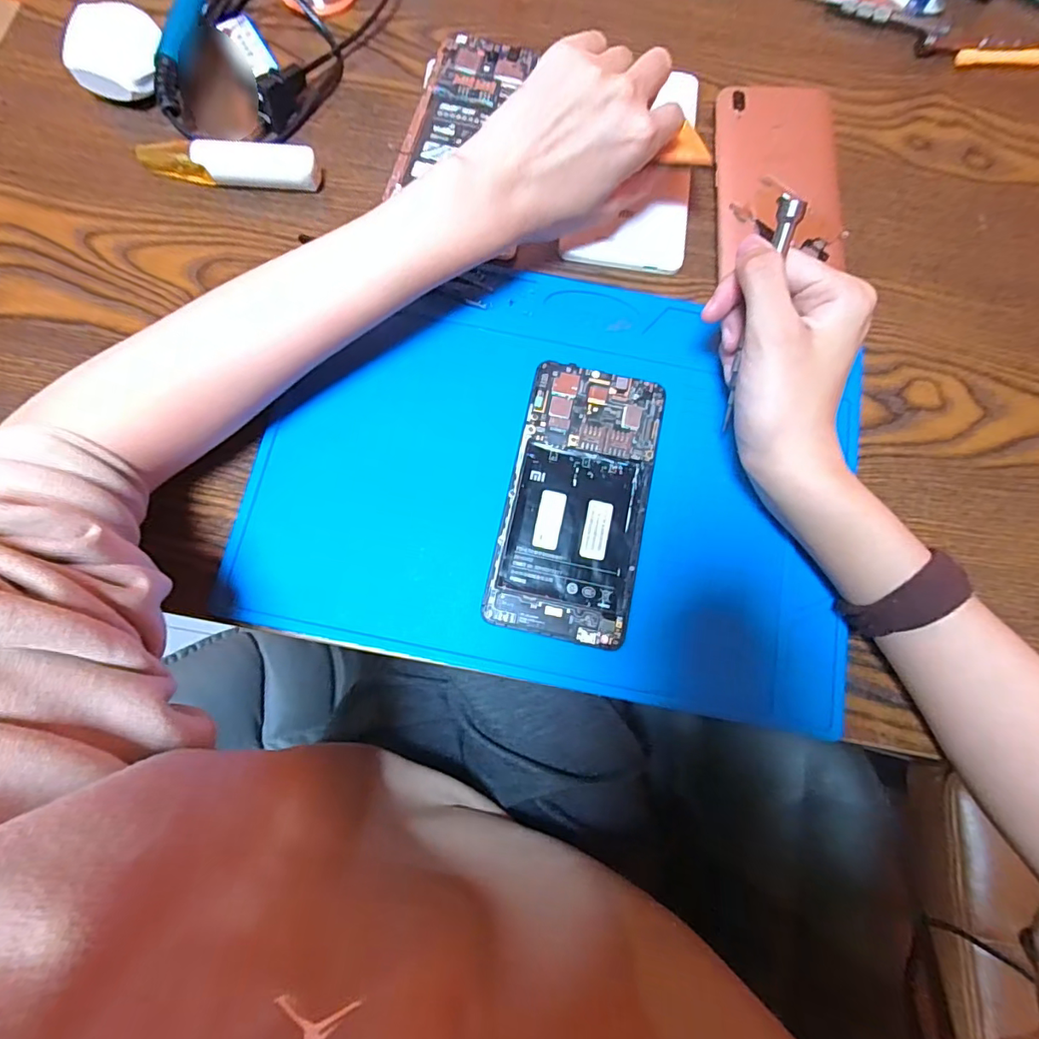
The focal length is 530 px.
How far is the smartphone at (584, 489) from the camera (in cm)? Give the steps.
Edge pixels: (607, 373), (549, 637)
Physical size across the view: about 14.4 cm
Apparent size = sqrt((607 - 549)^2 + (637 - 373)^2) = 270 px
Depth = focal length * physical size / apparent size = 530 * 14.4 / 270 = 28.3 cm
